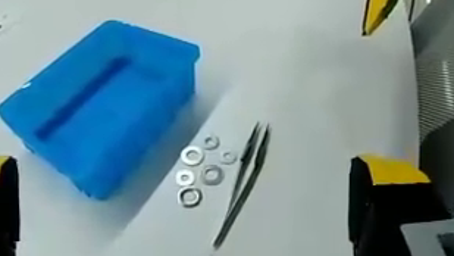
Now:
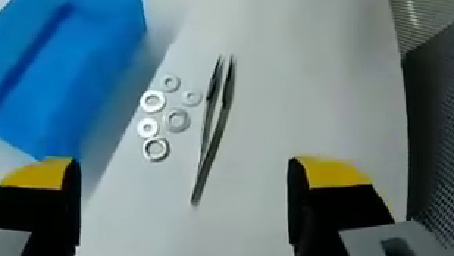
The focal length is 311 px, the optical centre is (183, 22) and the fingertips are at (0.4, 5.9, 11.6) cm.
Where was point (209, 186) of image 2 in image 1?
[232, 233]
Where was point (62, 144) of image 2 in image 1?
[105, 181]
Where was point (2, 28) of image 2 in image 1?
[63, 70]
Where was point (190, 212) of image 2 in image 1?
[212, 255]
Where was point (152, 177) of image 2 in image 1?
[183, 221]
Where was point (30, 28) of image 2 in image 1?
[86, 73]
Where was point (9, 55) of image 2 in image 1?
[65, 93]
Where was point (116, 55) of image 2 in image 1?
[165, 111]
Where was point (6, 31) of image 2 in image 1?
[66, 73]
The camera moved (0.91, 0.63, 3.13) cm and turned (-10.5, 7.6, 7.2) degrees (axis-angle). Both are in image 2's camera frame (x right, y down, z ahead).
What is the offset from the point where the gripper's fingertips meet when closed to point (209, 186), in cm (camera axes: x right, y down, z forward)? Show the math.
Same point in image 1: (232, 233)
Lens distortion: too large to triangulate
Estimated depth ≈ 18.2 cm
Right of the camera ≈ 1.7 cm
Down from the camera ≈ 10.7 cm
Offset = (right, down, depth) − fingertips = (1.7, 10.7, 18.2) − (0.4, 5.9, 11.6) = (1.3, 4.8, 6.6) cm
If I closed now, would that point be between the fingertips? no
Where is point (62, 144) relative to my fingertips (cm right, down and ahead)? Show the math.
Same point in image 1: (105, 181)
Lens distortion: too large to triangulate
Estimated depth ≈ 18.8 cm
Right of the camera ≈ -8.2 cm
Down from the camera ≈ 8.3 cm
Offset = (right, down, depth) − fingertips = (-8.2, 8.3, 18.8) − (0.4, 5.9, 11.6) = (-8.6, 2.4, 7.2) cm
If I closed now, would that point be between the fingertips? no
